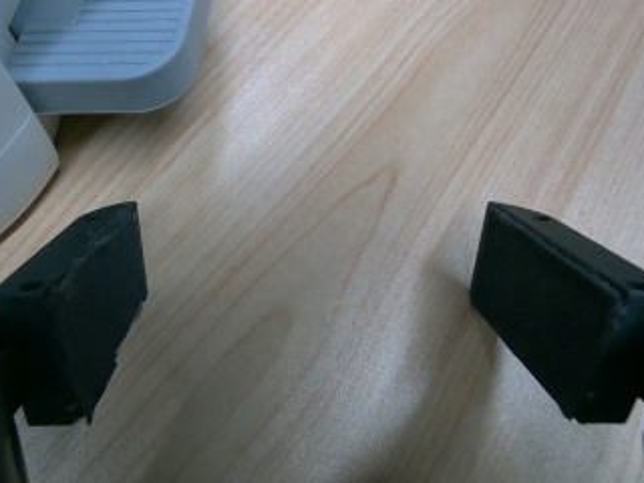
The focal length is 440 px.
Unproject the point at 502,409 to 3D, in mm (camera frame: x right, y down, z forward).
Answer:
(38, 36, 97)

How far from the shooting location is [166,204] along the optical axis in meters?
0.110

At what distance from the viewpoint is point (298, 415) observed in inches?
3.62

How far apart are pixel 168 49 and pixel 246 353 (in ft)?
0.224

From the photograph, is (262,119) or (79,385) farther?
(262,119)

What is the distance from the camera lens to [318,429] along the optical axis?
0.091m

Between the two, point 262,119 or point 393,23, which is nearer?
point 262,119

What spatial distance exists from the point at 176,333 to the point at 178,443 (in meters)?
0.023

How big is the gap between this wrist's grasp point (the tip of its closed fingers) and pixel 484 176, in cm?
4.9

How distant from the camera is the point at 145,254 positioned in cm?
10.4

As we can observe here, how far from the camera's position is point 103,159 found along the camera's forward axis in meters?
0.114

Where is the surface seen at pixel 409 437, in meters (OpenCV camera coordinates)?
(0.018, 0.041, 0.092)

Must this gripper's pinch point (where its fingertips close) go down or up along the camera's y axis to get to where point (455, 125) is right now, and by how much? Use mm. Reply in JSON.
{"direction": "up", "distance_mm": 35}

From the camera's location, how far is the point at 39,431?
8.4cm

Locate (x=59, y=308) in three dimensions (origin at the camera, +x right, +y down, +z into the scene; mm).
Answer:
(-38, 10, 59)

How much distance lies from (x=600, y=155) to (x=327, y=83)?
0.079 meters

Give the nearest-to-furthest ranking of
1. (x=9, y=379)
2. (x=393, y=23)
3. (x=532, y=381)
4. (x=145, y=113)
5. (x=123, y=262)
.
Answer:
(x=9, y=379), (x=123, y=262), (x=532, y=381), (x=145, y=113), (x=393, y=23)

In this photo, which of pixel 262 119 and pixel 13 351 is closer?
pixel 13 351

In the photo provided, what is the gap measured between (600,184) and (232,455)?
0.116 meters

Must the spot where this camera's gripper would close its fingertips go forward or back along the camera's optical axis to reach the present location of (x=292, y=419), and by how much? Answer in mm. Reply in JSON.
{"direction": "back", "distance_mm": 20}

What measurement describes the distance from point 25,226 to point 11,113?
3.2cm

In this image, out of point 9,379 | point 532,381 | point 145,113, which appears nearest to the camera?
point 9,379

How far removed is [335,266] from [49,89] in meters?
0.075

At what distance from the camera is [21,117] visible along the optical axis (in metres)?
0.087

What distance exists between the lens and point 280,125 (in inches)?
4.85

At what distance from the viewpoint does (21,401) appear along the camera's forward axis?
0.061m

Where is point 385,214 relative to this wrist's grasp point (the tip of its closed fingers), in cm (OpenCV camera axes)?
(1.7, -0.9, 0.2)
